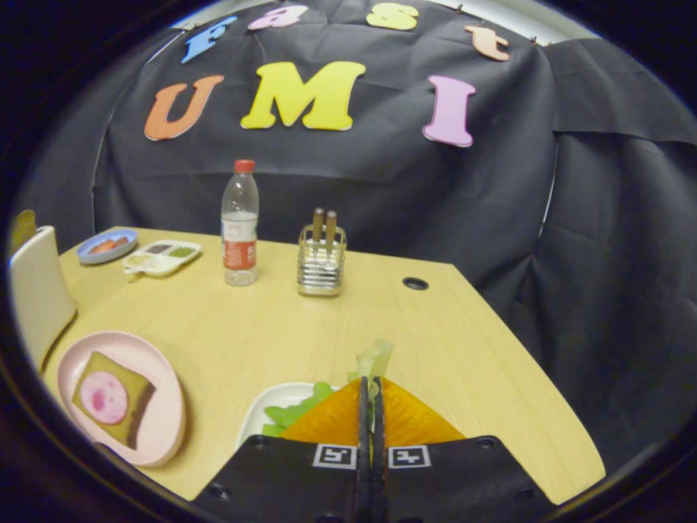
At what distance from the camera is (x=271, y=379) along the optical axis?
0.756ft

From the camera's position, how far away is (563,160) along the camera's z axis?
1.801ft

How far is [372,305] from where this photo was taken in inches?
16.33

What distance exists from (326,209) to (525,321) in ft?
2.690

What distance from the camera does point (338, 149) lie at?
0.678 metres

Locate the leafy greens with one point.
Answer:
(375,359)

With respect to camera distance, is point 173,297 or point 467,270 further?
point 467,270

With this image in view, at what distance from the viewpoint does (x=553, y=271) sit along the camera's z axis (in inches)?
24.04

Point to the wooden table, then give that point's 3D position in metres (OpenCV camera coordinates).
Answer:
(251,328), at (-0.137, 0.103, 0.315)

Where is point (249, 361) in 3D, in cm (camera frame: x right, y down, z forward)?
(-12.0, 13.1, 25.2)

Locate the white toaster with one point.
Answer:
(39,293)

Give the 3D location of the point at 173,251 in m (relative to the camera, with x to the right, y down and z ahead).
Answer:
(-0.415, -0.031, 0.475)

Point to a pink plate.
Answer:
[168,420]

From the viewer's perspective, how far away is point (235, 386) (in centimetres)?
20.9

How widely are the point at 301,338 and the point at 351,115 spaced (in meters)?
0.709

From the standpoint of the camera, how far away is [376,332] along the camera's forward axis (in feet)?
1.128

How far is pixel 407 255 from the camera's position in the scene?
2.637ft

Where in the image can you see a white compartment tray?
(163, 257)

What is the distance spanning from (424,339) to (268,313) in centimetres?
23.6

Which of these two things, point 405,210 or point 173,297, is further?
point 405,210

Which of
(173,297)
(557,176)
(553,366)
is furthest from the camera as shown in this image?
(557,176)

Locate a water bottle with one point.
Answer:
(240, 224)

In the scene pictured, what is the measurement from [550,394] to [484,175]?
746mm
